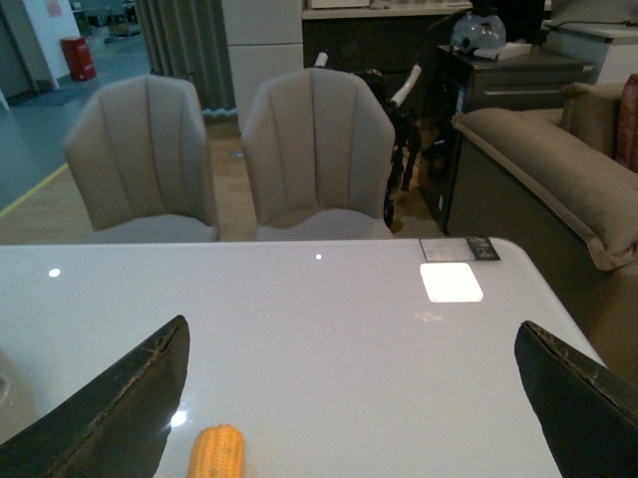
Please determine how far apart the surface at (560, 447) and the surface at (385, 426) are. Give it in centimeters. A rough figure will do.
approximately 41 cm
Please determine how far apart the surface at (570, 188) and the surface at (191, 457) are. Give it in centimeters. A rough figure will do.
approximately 114 cm
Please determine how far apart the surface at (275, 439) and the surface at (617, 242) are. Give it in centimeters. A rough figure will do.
approximately 93 cm
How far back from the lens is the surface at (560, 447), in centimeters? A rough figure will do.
approximately 8 cm
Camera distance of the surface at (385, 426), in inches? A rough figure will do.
approximately 18 in
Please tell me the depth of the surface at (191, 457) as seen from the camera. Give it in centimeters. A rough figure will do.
approximately 38 cm
